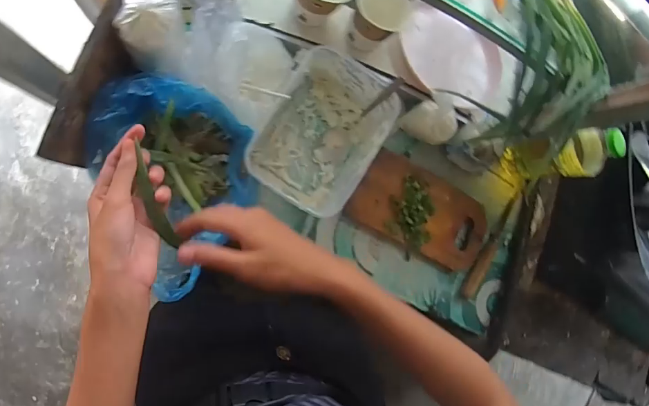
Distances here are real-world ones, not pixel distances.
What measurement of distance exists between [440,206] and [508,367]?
1538 mm

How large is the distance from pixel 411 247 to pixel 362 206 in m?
0.102

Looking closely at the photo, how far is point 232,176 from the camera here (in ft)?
1.662

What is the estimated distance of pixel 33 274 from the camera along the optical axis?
1.204 metres

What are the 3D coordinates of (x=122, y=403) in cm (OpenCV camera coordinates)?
(-15.6, 16.3, 28.6)

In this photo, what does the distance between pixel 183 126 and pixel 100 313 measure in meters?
0.272

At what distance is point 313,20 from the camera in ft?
1.839

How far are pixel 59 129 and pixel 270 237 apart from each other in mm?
255

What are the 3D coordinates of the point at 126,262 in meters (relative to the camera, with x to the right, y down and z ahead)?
(-0.144, 0.043, 0.284)

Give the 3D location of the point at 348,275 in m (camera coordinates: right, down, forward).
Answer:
(0.020, 0.056, 0.329)

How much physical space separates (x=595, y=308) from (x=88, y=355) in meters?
0.904

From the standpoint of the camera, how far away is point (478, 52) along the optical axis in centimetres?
77.0

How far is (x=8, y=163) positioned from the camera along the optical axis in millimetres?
1169

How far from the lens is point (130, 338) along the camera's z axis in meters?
0.287

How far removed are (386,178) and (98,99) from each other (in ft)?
1.322

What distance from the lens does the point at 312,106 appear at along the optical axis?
610 mm

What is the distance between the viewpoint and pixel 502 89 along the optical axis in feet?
2.123

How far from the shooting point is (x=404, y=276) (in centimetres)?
64.1
